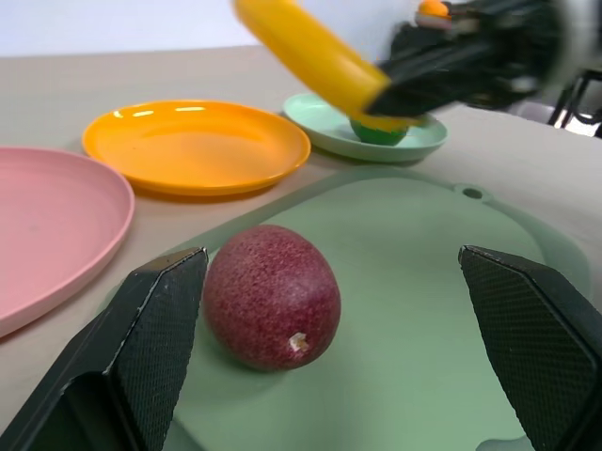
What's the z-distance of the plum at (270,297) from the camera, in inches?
~5.5 inches
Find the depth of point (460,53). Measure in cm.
~18.5 centimetres
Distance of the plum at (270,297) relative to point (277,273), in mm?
~10 millimetres
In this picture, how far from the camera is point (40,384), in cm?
~5.6 centimetres
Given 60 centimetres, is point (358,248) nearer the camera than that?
yes
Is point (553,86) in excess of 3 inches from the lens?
yes
